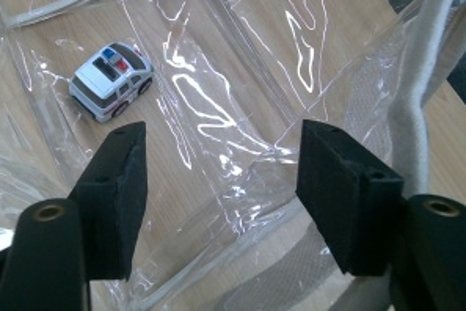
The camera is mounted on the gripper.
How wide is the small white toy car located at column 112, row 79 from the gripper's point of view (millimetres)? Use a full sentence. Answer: The width of the small white toy car located at column 112, row 79 is 55mm.
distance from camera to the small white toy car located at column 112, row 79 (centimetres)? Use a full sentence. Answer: Relative to the camera, the small white toy car located at column 112, row 79 sits at a depth of 23.9cm.
